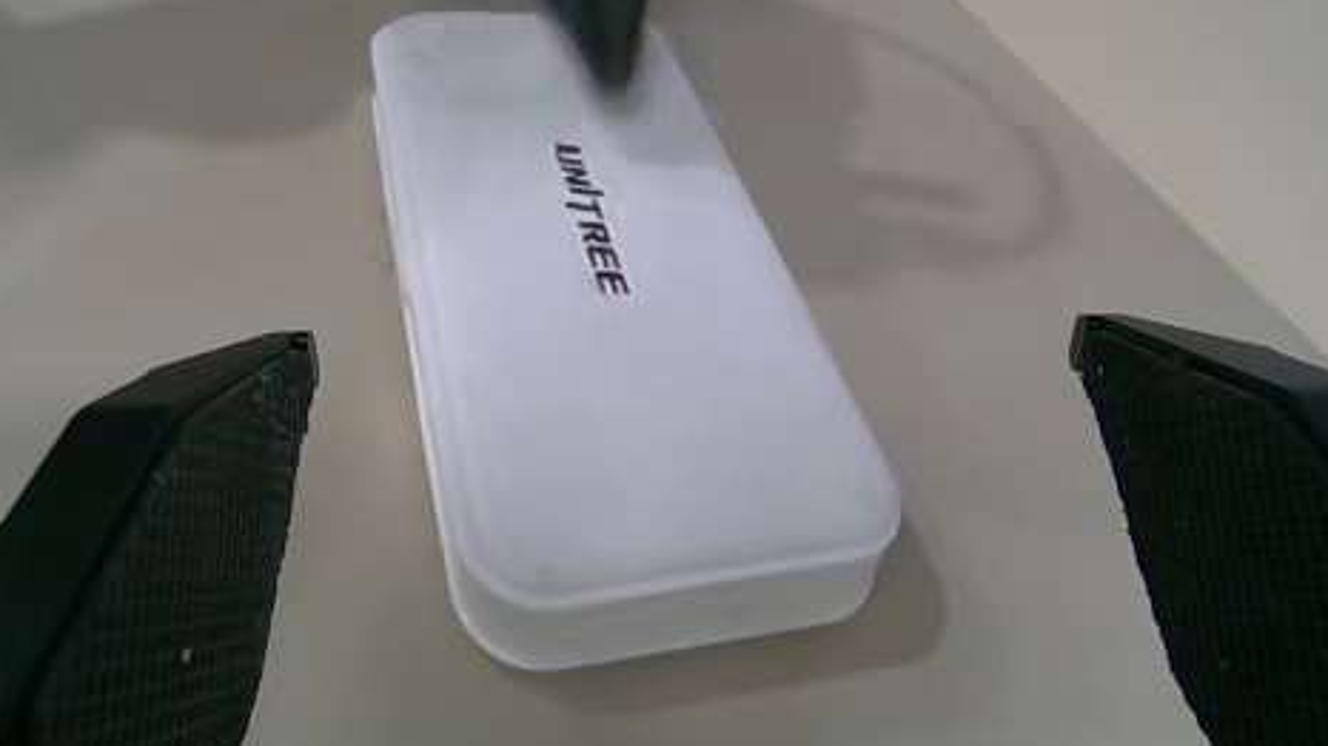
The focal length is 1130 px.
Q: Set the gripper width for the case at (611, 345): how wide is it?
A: 8.3 cm.
